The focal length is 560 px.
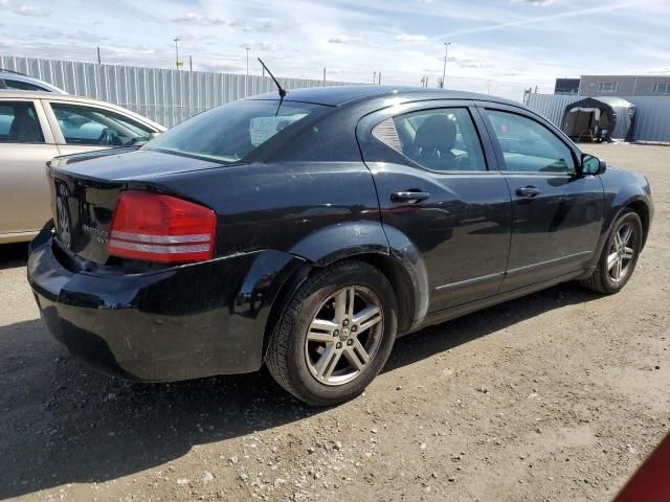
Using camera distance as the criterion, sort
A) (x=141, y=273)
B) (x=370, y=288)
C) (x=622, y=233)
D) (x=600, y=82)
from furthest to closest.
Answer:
(x=600, y=82), (x=622, y=233), (x=370, y=288), (x=141, y=273)

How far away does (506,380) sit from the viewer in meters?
3.36

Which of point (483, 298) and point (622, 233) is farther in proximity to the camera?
point (622, 233)

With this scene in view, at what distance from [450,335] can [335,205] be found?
1714mm

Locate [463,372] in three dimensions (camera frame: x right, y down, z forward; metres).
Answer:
(0.78, 0.75, 3.44)

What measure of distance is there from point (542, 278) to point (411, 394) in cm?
154

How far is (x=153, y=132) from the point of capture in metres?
5.92

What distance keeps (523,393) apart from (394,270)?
105 cm

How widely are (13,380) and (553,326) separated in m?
3.60

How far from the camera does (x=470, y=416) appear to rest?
2965 millimetres

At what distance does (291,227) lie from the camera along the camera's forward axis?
2.58 meters

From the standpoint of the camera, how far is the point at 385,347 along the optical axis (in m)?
3.12

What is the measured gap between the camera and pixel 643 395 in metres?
3.23

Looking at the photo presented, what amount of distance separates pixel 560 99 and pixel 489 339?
3274 cm

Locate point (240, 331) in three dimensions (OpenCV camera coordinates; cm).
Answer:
(-43, 36, 253)

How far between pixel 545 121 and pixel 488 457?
2599 mm

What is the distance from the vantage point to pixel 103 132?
5707mm

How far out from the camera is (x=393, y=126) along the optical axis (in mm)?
3127

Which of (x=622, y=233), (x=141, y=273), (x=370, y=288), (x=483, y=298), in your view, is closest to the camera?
(x=141, y=273)

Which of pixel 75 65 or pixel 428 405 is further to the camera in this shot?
pixel 75 65

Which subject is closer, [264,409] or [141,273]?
[141,273]

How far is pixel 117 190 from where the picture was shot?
95.0 inches

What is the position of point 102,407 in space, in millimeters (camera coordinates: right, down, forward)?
(-1218, 819, 2939)
